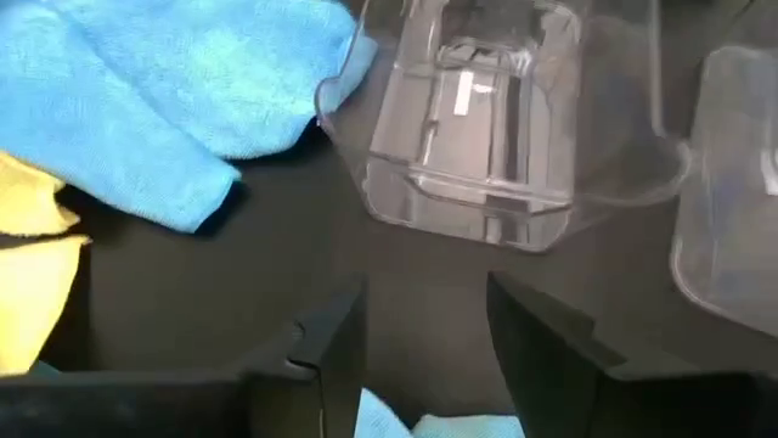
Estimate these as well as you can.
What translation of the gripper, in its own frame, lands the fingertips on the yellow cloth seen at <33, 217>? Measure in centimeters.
Move the gripper 24.2 cm left, 3.0 cm down and 14.1 cm forward.

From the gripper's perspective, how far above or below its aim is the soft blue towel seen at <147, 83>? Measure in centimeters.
Just 5.0 cm up.

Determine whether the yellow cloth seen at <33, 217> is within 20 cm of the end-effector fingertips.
No

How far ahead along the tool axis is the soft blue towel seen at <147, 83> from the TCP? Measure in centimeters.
Still 19.3 cm.

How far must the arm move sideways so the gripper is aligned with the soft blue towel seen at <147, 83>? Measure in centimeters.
My estimate is 18.1 cm left.

